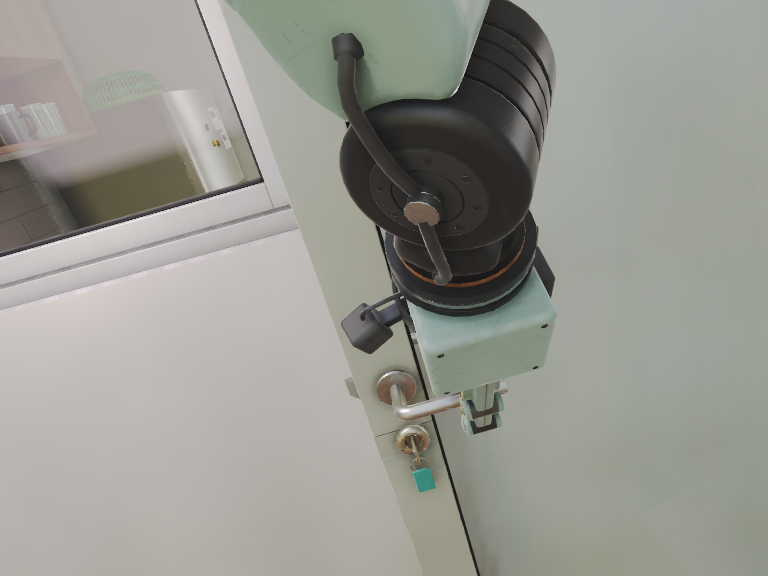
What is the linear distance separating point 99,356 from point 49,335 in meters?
0.071

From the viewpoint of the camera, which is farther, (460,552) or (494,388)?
(460,552)

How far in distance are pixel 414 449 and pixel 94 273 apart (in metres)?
0.496

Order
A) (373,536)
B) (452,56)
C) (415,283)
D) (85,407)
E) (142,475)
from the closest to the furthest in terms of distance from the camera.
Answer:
(452,56)
(415,283)
(85,407)
(142,475)
(373,536)

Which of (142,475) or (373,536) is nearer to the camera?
(142,475)

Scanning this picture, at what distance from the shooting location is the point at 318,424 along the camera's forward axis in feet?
2.453

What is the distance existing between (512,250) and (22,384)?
766 mm

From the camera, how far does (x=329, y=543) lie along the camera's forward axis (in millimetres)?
853

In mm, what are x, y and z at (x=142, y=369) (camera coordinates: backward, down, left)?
(-704, 119, 352)

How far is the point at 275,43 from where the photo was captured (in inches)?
6.62

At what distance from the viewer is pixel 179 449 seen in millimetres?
765

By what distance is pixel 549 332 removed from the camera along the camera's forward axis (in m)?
0.286

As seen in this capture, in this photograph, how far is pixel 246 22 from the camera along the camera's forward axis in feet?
0.548

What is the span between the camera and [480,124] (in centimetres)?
17.0

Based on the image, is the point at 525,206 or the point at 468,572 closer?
the point at 525,206

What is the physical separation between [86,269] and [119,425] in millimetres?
250

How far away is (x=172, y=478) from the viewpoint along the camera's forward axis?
78.9 cm

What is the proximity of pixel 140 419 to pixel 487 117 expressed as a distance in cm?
74.9

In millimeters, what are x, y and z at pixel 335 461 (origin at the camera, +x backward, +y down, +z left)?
(-778, 280, 78)

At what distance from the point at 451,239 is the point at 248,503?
75.0cm

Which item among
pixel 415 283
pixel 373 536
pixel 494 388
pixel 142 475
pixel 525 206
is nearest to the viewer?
pixel 525 206

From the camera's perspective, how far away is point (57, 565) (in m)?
0.869

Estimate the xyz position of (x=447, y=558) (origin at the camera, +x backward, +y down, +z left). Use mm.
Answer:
(-687, 385, -90)
